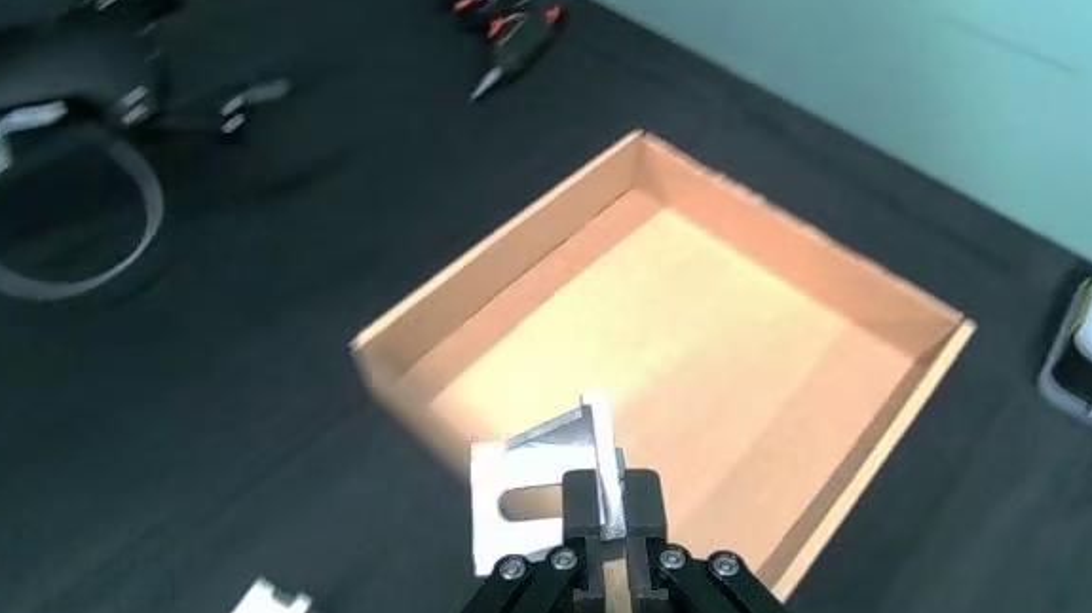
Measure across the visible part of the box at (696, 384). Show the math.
Real span ≈ 20.2 cm
Endpoints: (468, 252), (868, 483)
Apparent span = √((868 − 468)² + (483 − 252)²) = 462 px
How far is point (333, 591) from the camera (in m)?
0.298
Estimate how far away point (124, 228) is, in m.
0.427
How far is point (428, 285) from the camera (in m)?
0.354
